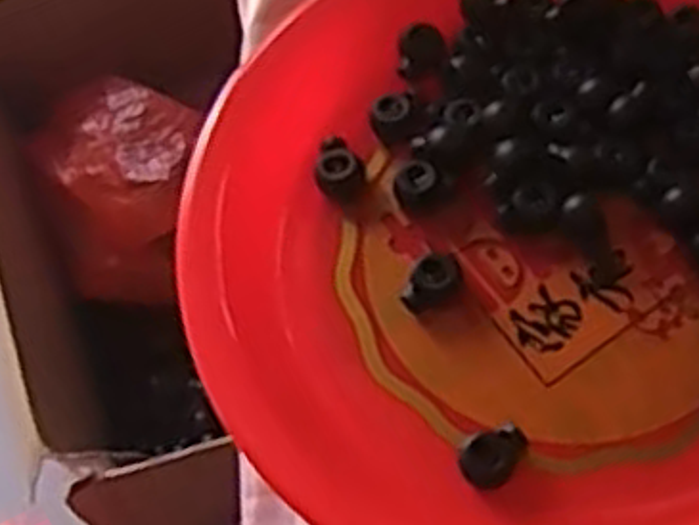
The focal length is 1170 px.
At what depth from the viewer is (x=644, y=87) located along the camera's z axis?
41.2 cm

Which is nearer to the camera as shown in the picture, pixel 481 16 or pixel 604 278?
pixel 604 278

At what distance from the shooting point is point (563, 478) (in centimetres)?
37.0

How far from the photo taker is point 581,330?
390 mm

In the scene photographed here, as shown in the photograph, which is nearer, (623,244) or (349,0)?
(623,244)

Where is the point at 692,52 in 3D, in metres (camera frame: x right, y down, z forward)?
(0.126, -0.077, 0.422)

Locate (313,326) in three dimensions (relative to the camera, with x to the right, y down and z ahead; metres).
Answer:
(-0.012, 0.021, 0.394)

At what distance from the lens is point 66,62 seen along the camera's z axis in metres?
0.88

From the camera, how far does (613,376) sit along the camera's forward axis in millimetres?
382

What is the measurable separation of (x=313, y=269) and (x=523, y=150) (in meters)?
0.08

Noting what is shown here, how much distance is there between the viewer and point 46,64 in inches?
34.54

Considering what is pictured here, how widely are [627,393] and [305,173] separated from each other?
5.40 inches

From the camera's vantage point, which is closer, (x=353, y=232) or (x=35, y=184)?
(x=353, y=232)

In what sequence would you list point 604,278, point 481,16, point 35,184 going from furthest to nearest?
point 35,184, point 481,16, point 604,278

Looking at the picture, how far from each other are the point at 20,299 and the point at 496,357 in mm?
608

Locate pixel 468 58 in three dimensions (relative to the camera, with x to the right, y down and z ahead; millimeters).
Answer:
(44, -75, 432)

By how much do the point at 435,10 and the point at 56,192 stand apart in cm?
52.1

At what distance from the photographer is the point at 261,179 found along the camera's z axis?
1.369 ft

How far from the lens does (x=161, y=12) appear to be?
0.88 meters

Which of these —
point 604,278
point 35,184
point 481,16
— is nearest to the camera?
point 604,278

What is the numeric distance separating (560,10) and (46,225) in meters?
0.57

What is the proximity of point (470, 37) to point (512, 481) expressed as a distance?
0.17 metres

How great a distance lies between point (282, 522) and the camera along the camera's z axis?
426mm
